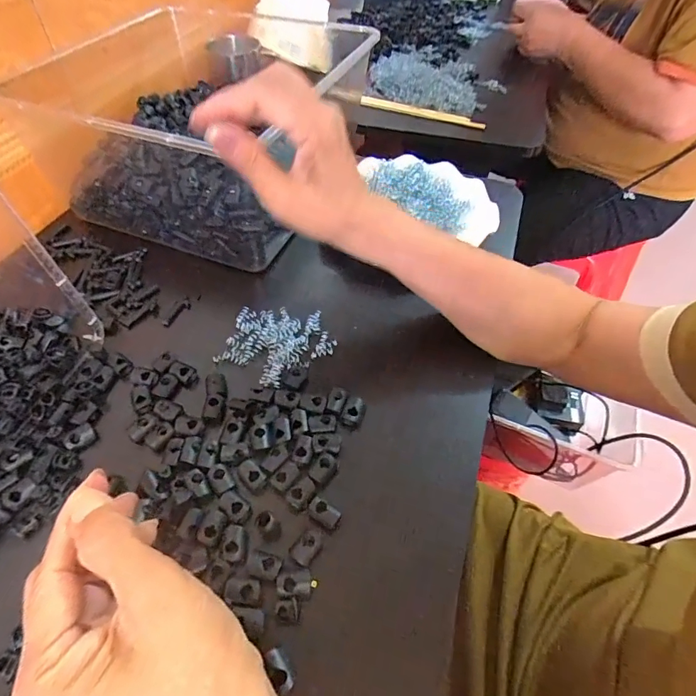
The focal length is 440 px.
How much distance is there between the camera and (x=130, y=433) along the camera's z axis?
31.8 cm

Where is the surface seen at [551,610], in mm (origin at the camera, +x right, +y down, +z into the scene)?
(182, 236, 429)

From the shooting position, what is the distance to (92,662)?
163 mm

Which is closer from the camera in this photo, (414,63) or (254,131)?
(254,131)

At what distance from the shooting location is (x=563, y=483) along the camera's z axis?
0.713 m

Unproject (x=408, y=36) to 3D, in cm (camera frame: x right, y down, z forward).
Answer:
(10.9, -56.9, 76.6)

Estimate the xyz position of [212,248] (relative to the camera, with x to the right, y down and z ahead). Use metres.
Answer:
(-0.136, -0.100, 0.420)

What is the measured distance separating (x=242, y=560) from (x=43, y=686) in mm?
123

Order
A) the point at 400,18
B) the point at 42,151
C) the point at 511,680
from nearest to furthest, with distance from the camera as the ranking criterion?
the point at 511,680
the point at 42,151
the point at 400,18

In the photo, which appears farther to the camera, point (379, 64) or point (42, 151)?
point (379, 64)

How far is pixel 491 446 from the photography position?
724mm

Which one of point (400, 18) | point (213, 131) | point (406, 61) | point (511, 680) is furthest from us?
point (400, 18)

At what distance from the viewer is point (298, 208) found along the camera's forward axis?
0.907 feet

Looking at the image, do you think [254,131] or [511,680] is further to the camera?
[511,680]

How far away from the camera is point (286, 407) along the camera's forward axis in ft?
1.089

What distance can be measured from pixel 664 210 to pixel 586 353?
0.667 metres

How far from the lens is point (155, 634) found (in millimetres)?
167

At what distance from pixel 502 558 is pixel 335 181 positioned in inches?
16.37

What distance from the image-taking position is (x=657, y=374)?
1.017 feet

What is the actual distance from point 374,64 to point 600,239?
542 millimetres

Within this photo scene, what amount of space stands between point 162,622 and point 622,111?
0.894 m

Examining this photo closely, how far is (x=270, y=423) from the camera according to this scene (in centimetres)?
32.3

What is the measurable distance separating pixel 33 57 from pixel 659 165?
92.5 centimetres
